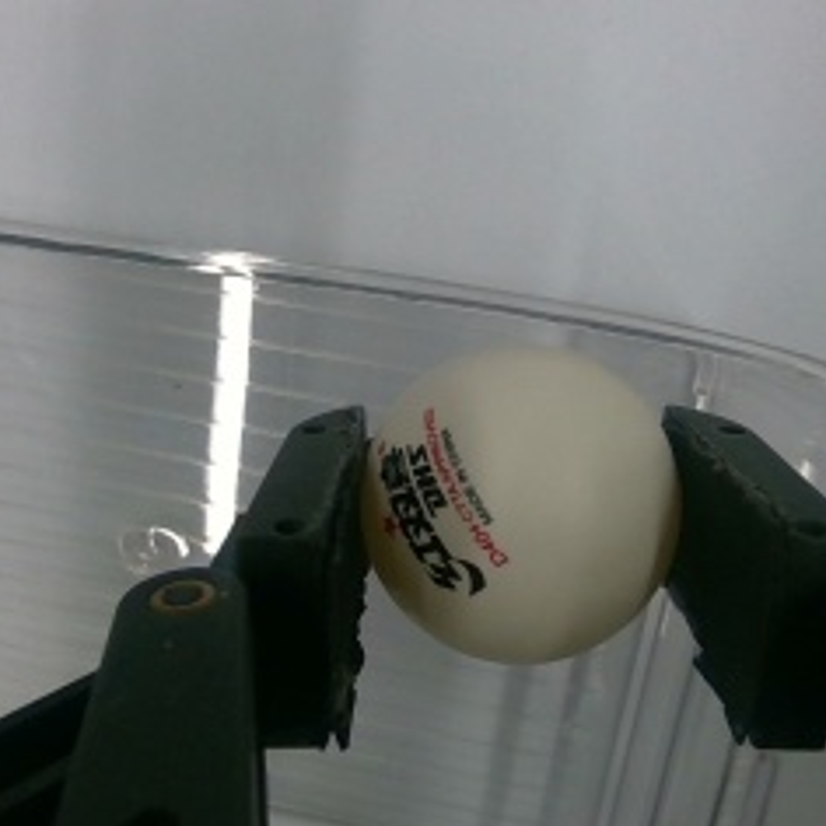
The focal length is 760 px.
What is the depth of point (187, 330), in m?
0.187
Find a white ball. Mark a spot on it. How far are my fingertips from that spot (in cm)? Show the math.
Where the fingertips would meet: at (512, 470), depth ≈ 11.4 cm
White ball: at (523, 484), depth ≈ 7.5 cm
Forward = object depth - fingertip depth = 7.5 - 11.4 = -3.9 cm
Right of the fingertips ≈ -0.2 cm
Down from the fingertips ≈ -0.1 cm
Total distance = √(forward² + right² + down²) = √((-3.9)² + (-0.2)² + (-0.1)²) = 3.9 cm
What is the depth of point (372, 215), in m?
0.176
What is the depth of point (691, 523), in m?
0.086
